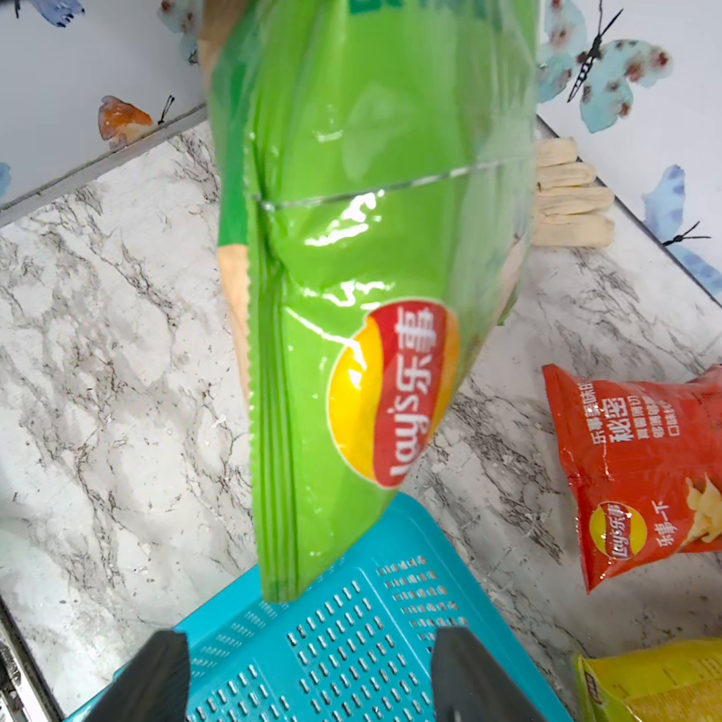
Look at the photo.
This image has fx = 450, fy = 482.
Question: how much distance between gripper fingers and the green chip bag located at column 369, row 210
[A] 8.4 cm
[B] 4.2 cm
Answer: A

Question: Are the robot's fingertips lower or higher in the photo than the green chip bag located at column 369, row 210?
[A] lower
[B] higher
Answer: A

